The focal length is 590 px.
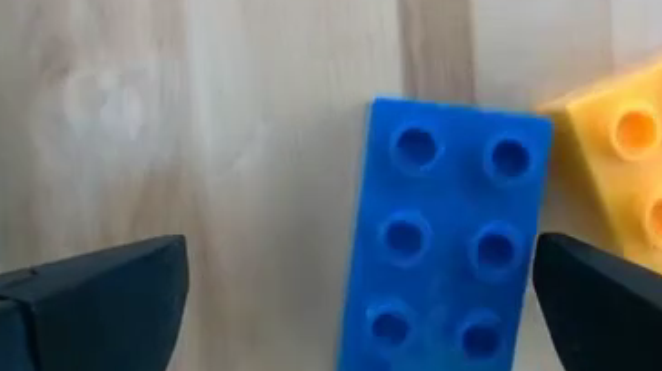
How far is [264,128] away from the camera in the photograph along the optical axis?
0.402 feet

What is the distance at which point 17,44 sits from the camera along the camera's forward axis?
11.9 centimetres

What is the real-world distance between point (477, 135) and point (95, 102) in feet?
0.25

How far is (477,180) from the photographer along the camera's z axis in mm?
100

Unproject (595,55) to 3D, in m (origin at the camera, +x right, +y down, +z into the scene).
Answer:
(0.055, -0.027, 0.122)

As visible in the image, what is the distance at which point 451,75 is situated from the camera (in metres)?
0.12

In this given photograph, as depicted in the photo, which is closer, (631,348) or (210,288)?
(631,348)

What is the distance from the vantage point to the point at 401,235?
0.10 meters

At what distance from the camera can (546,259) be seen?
10.4 cm

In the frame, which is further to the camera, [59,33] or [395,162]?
[59,33]

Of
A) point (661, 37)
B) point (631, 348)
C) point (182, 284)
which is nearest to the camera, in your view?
point (631, 348)

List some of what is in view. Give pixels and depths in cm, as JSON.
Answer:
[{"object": "blue block", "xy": [437, 279], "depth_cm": 10.1}]

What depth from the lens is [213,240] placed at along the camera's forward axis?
0.411 ft

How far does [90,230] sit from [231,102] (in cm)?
4.1

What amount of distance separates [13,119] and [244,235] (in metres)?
0.06

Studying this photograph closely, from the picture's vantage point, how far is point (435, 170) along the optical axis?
99 mm

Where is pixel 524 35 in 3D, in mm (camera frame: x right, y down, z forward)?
(40, -31, 121)
